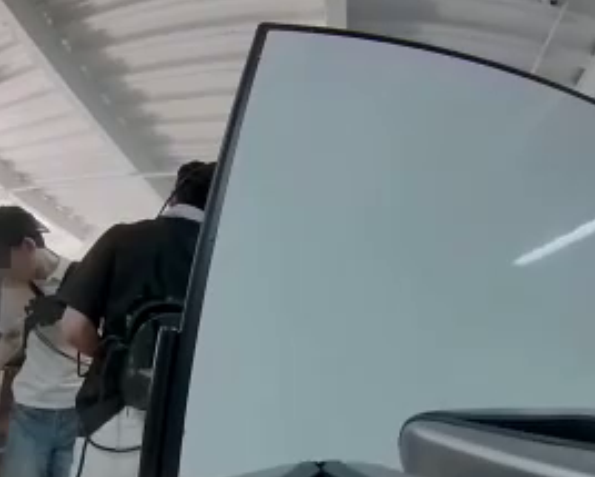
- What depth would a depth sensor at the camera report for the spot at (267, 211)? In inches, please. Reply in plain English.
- The distance from the camera to the spot at (267, 211) is 16.4 inches.
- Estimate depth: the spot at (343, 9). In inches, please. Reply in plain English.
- In camera coordinates, the spot at (343, 9) has a depth of 57.4 inches.
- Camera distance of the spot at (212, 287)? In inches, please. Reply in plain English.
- The camera depth at the spot at (212, 287) is 14.6 inches.
